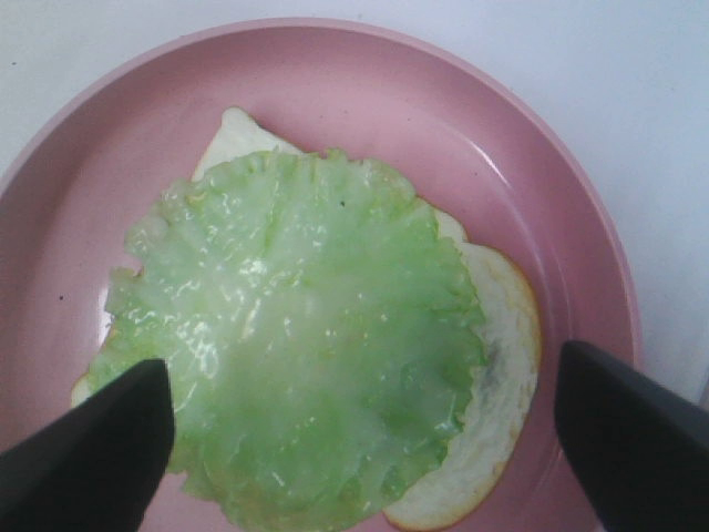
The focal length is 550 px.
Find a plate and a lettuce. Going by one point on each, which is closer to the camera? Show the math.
Plate: pixel (370, 91), depth ≈ 20.3 cm
Lettuce: pixel (304, 302), depth ≈ 17.0 cm
Compare the depths: 17.0 < 20.3
Closer: lettuce
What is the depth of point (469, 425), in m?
0.176
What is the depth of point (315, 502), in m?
0.167
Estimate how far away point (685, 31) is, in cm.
23.0
